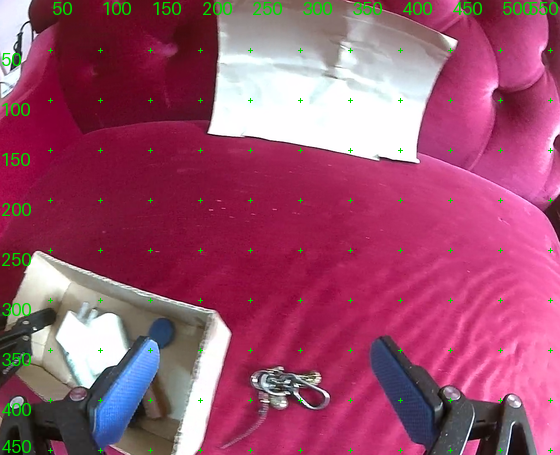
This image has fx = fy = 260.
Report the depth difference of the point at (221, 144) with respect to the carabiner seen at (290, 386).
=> 0.167 m
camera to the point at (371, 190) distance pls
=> 0.301 m
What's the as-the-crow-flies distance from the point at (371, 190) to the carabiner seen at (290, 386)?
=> 0.236 m
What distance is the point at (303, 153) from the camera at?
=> 0.334 m
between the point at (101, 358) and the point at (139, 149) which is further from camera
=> the point at (139, 149)
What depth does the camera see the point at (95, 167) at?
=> 0.337 m
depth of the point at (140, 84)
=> 0.364 m
